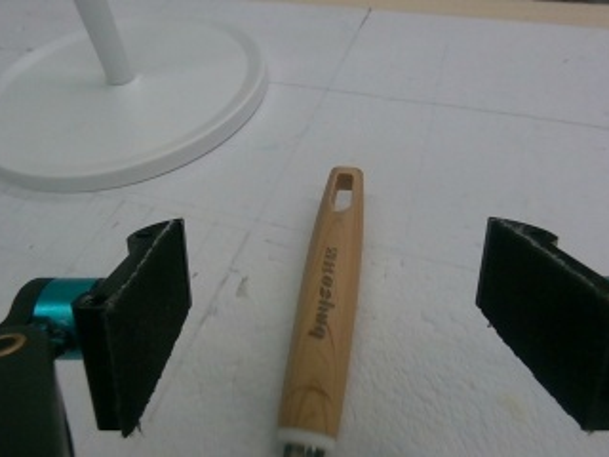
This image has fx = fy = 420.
Tell me the depth offset from the surface at (x=587, y=427) to the surface at (x=48, y=79). 22.7 cm
The surface at (x=594, y=46) or the surface at (x=166, y=339): which one is farther away from the camera? The surface at (x=594, y=46)
what's the real distance the surface at (x=587, y=427) to the surface at (x=398, y=98) 23.7 cm
Where along the depth axis is the surface at (x=155, y=176), counting from the camera? 23.9 cm
Check whether the distance from the camera to the surface at (x=398, y=98) exceeds 55 cm. Reply YES or NO. NO
